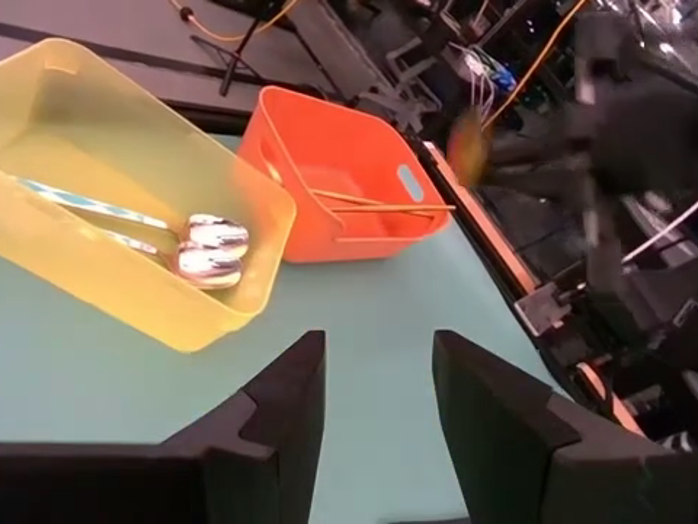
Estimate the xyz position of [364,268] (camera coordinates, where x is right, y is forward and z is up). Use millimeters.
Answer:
(15, 471, -7)

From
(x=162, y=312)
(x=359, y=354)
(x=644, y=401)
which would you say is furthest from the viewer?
(x=644, y=401)

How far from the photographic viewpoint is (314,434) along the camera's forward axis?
84mm

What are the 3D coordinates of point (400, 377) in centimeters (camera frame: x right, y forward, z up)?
(4.5, 41.2, -10.1)

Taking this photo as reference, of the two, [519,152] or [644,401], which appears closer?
[519,152]

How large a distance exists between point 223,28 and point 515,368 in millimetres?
2790

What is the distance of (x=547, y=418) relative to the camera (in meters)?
0.066

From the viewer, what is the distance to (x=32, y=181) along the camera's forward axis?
28.7cm

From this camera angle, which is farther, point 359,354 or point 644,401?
point 644,401

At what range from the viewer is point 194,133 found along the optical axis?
0.319 metres

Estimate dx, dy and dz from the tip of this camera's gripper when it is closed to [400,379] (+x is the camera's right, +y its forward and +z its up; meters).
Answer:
(0.038, 0.301, -0.082)

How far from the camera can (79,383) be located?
0.242 m

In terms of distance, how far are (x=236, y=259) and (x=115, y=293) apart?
9.0cm

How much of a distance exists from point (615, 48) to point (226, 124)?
12.37 inches

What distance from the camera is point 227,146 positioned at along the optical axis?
1.423 feet

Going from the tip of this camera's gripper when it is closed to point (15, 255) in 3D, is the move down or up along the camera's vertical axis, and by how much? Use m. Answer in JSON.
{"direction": "up", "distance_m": 0.024}

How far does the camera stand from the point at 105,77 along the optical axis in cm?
30.0

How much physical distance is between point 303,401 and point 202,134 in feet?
0.944

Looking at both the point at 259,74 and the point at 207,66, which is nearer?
the point at 207,66

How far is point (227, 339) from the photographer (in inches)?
12.55

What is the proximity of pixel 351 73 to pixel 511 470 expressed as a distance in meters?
3.505

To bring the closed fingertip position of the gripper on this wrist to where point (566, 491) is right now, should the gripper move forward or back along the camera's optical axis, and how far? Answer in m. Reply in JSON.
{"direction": "back", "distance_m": 0.053}

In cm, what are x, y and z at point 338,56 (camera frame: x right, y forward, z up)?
(-8.0, 334.8, 146.1)

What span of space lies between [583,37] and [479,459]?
0.320 meters

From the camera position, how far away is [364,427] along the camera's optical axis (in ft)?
1.156

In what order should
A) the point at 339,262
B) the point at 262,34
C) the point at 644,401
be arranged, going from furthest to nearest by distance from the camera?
1. the point at 262,34
2. the point at 644,401
3. the point at 339,262

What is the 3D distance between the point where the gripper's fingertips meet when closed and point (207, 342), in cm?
19.9
